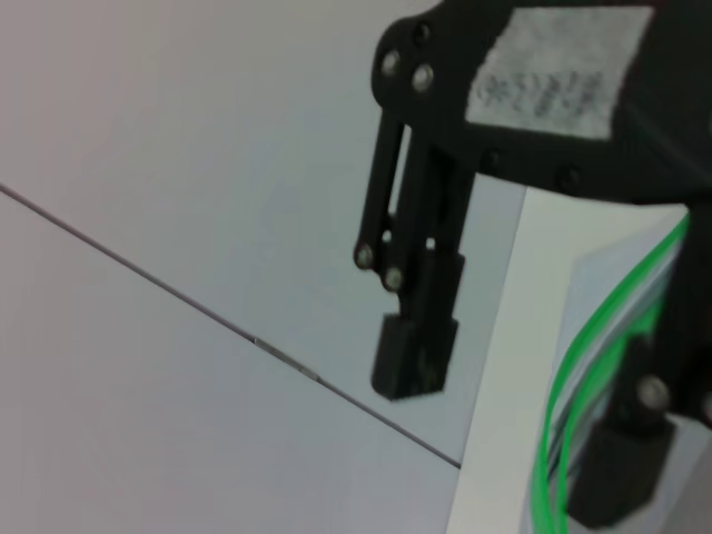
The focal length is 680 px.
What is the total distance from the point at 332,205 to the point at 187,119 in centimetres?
10.6

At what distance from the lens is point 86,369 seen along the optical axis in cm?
34.5

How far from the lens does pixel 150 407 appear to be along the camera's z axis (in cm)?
35.7

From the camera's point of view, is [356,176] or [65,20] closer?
[65,20]

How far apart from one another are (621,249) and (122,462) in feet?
1.04

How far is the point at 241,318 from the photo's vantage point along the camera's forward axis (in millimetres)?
394

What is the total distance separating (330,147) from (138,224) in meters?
0.15

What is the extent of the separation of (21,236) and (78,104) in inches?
3.21

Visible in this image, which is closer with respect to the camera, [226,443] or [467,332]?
[226,443]

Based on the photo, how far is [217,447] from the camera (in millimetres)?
370

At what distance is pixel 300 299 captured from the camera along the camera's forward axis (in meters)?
0.42

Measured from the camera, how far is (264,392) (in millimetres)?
391

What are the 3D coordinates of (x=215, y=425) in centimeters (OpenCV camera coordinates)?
(-7.3, 8.5, 37.2)

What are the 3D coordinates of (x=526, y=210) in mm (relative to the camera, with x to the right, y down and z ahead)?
(142, -47, 544)

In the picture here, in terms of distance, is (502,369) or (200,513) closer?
(200,513)

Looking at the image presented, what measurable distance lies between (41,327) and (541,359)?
11.65 inches

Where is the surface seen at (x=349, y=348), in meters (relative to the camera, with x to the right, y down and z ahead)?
(0.001, 0.050, 0.428)

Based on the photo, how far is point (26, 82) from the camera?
362 mm

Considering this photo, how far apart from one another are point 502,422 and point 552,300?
0.291 feet

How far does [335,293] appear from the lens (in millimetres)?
432

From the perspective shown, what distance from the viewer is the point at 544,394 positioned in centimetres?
42.2
